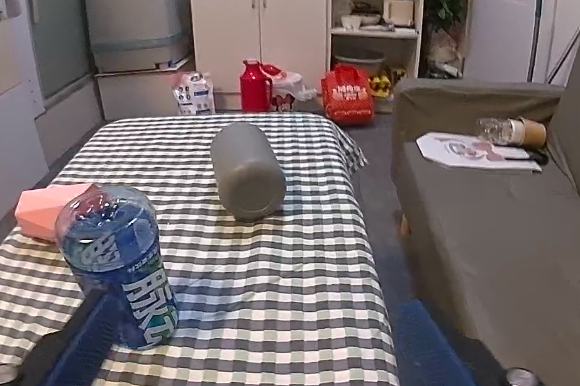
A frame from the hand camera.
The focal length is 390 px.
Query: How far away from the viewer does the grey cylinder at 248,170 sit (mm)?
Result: Estimated at 381 millimetres.
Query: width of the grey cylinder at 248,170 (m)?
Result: Approximately 0.065 metres.
